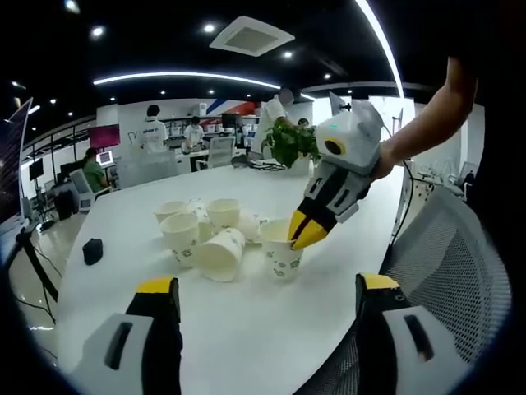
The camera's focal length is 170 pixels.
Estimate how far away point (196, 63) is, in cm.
277.9
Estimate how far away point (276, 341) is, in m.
0.155
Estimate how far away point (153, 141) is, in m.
1.893
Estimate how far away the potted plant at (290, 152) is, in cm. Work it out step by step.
Actual size ≈ 23.2 cm
Edge pixels: (288, 168), (296, 126)
Size in pixels = sqrt((296 - 288)^2 + (168 - 126)^2) = 43 px
Depth = focal length * actual size / size in pixels = 170 * 23.2 / 43 = 91.7 cm
